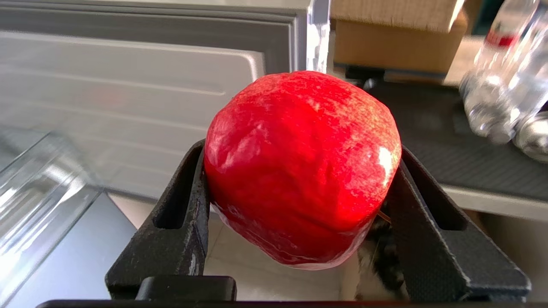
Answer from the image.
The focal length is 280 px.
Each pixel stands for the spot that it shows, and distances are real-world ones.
* **est. distance pixel [67, 40] to pixel [265, 58]:** 239 mm
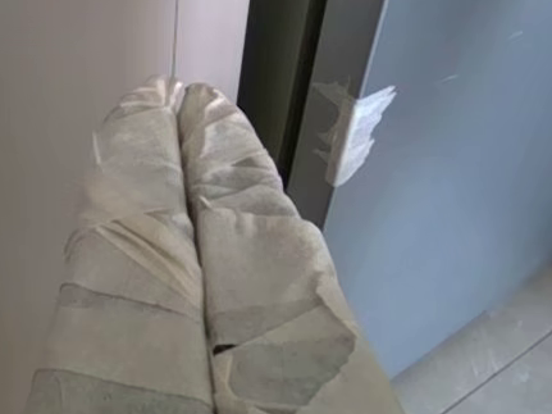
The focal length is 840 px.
* **est. distance pixel [489, 128] to pixel [407, 218]:** 111 mm
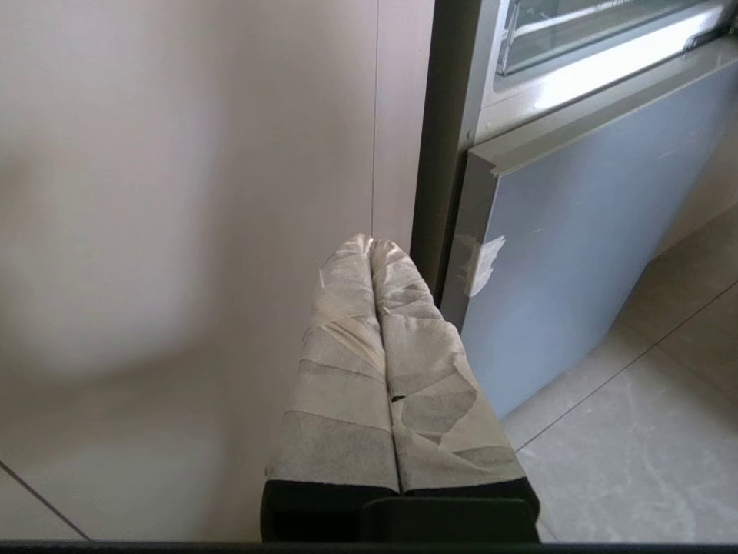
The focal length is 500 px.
* **est. distance the beige cabinet at [102, 231] to pixel [104, 214]:** 16 mm
